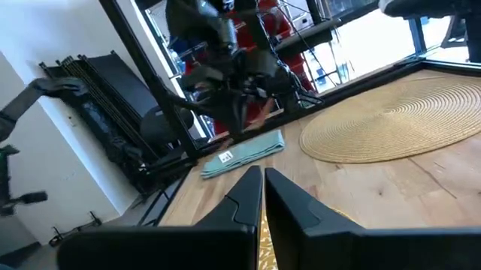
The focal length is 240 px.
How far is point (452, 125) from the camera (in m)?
0.389
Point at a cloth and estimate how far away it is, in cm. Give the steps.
Pixel: (266, 145)
Endpoints: (202, 169), (282, 138)
Span in the image = sqrt((282 - 202)^2 + (169 - 138)^2) = 86 px
Physical span: about 24.1 cm
Distance from the camera = focal length * physical span / span in the image = 240 * 24.1 / 86 = 67.3 cm
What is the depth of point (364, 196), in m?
0.337
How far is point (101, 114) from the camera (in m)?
2.126
